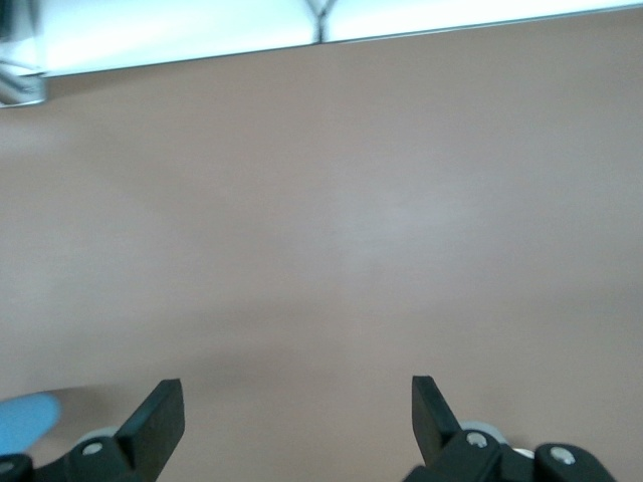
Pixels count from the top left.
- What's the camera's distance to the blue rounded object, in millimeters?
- 501 millimetres.
